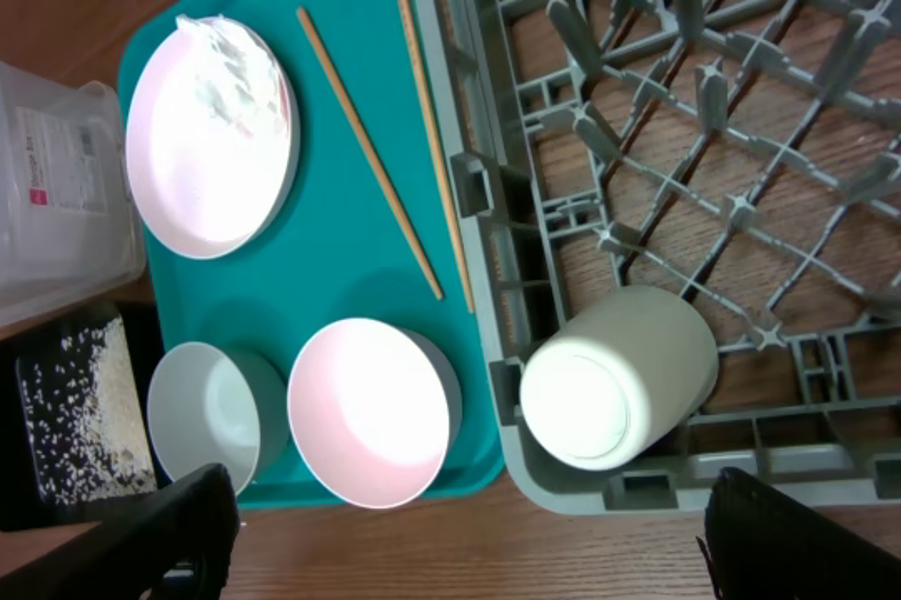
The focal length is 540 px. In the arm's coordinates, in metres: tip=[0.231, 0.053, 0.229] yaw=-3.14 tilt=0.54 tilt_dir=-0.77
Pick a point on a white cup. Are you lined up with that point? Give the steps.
White cup: pixel (619, 375)
Where the gripper would land: (597, 372)
Offset right in the picture ≈ 0.008 m
Offset up in the picture ≈ 0.000 m
Picture right, in the arm's axes = (cos(yaw), sin(yaw)) = (cos(-3.14), sin(-3.14)) = (-1.000, -0.002)
Picture up, in the arm's axes = (-sin(yaw), cos(yaw)) = (0.002, -1.000)
Move = offset right × picture right + offset up × picture up = 0.008 × (-1.000, -0.002) + 0.000 × (0.002, -1.000) = (-0.008, 0.000) m
Target = tip + move = (0.231, 0.053) + (-0.008, 0.000) = (0.223, 0.053) m
Distance to move = √((-0.008)² + 0.000²) = 0.008 m
Lined up (within 0.02 m)? 0.008 < 0.02, so yes
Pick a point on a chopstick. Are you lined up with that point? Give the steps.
Chopstick: pixel (404, 222)
Where the gripper would land: (597, 372)
Offset right in the picture ≈ -0.151 m
Offset up in the picture ≈ 0.070 m
Picture right, in the arm's axes = (cos(yaw), sin(yaw)) = (cos(-3.14), sin(-3.14)) = (-1.000, -0.002)
Picture up, in the arm's axes = (-sin(yaw), cos(yaw)) = (0.002, -1.000)
Move = offset right × picture right + offset up × picture up = -0.151 × (-1.000, -0.002) + 0.070 × (0.002, -1.000) = (0.151, -0.070) m
Target = tip + move = (0.231, 0.053) + (0.151, -0.070) = (0.382, -0.017) m
Distance to move = √(0.151² + (-0.070)²) = 0.166 m
Lined up (within 0.02 m)? 0.166 ≥ 0.02, so no
